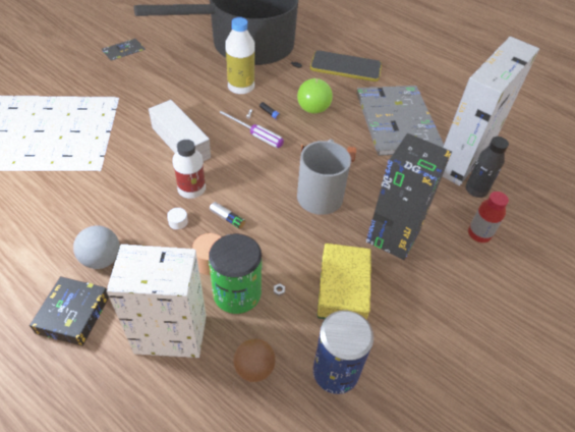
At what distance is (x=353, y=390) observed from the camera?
71.4cm

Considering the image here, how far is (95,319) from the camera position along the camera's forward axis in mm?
755

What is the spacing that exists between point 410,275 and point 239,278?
299mm

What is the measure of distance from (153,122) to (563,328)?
80.4 cm

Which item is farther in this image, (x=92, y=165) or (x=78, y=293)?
(x=92, y=165)

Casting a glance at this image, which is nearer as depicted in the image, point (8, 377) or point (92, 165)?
point (8, 377)

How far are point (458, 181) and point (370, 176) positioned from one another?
6.48 inches

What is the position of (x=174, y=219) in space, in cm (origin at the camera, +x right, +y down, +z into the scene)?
(-18.7, 0.6, 86.1)

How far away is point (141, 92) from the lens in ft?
3.599

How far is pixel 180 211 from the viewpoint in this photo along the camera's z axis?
872 millimetres

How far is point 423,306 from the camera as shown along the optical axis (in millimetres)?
803

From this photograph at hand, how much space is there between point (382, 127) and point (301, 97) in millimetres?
175

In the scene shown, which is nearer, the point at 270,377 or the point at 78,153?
the point at 270,377

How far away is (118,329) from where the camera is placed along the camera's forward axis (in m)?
0.755

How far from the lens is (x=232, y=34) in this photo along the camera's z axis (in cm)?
102.2

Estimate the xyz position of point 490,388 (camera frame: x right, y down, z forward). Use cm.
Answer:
(28.6, 24.3, 72.4)

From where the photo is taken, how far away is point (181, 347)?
2.332 feet
